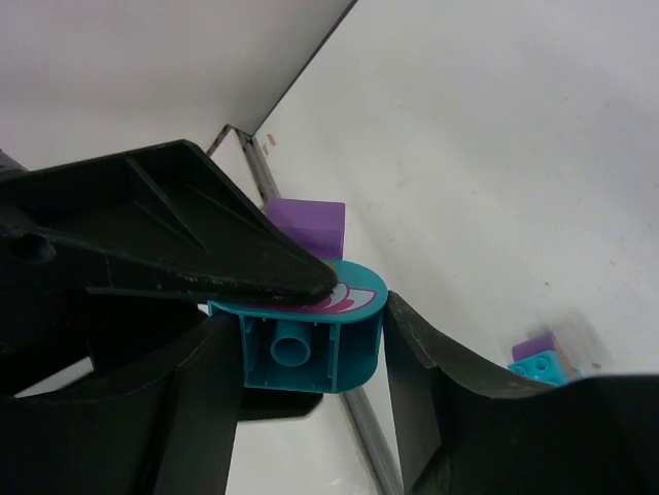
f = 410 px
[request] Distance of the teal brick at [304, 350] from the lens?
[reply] approximately 131 millimetres
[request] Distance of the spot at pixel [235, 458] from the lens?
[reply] approximately 109 millimetres
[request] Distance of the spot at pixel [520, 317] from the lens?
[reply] approximately 345 millimetres
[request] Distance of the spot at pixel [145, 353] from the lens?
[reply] approximately 165 millimetres
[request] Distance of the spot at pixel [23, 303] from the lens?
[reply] approximately 139 millimetres
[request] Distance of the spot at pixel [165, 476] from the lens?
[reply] approximately 70 millimetres
